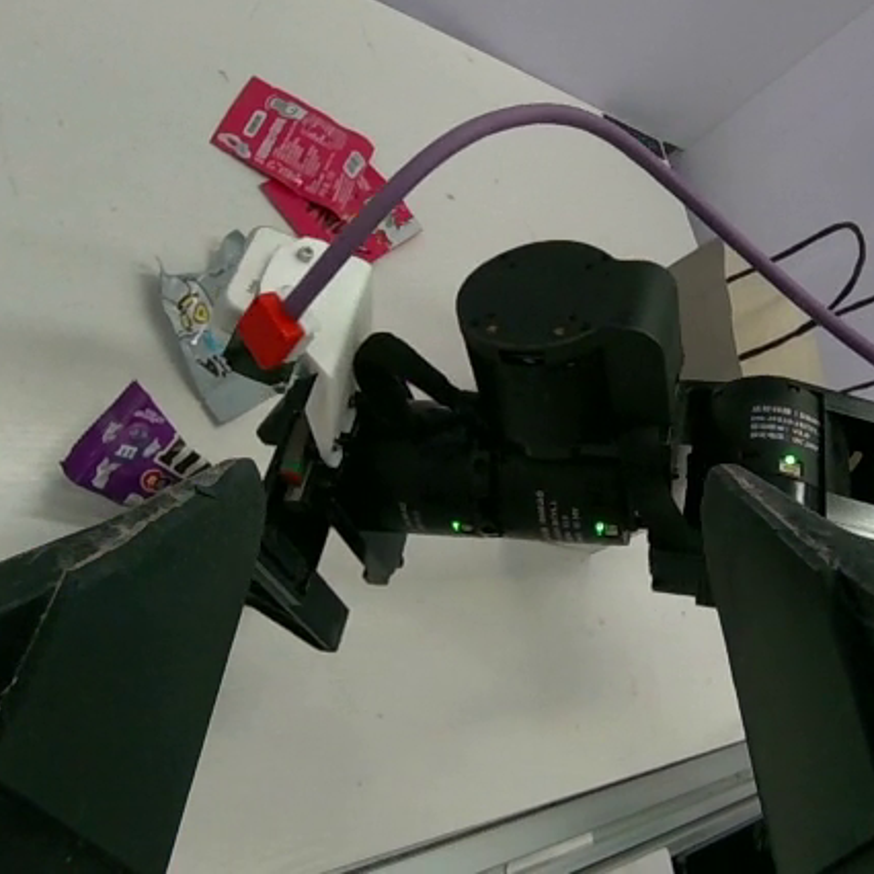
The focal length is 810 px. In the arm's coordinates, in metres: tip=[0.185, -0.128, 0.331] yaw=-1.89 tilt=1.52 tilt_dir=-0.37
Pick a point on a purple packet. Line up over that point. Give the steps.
Purple packet: at (128, 454)
Where the gripper would land: (22, 746)
Error right in the image ≈ -0.002 m
Error up in the image ≈ 0.132 m
Image right, in the arm's axes = (cos(yaw), sin(yaw)) = (cos(-1.89), sin(-1.89)) = (-0.314, -0.949)
Image up, in the arm's axes = (-sin(yaw), cos(yaw)) = (0.949, -0.314)
Move = error right · image right + error up · image up = -0.002 · (-0.314, -0.949) + 0.132 · (0.949, -0.314) = (0.126, -0.040) m
New position = tip + move = (0.185, -0.128) + (0.126, -0.040) = (0.311, -0.168) m
Length of the move = √(0.126² + (-0.040)²) = 0.132 m
Lined up already (within 0.02 m)? 0.132 ≥ 0.02, so no
